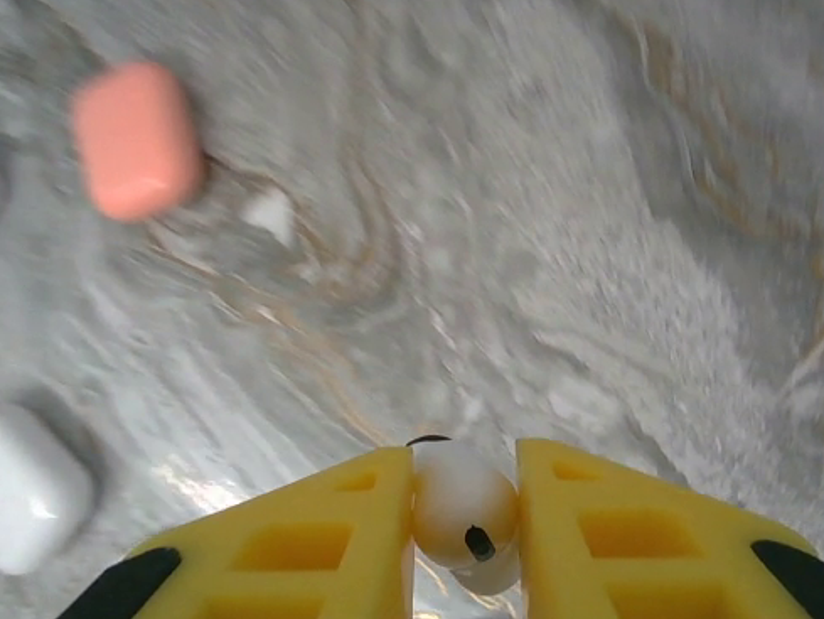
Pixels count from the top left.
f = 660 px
<question>Would the pink case at (x=137, y=142) survive a crop that discards the left half of the image?</question>
<answer>no</answer>
<question>Which half of a mirrored copy of this photo contains the pink case at (x=137, y=142), right or left?</question>
<answer>right</answer>
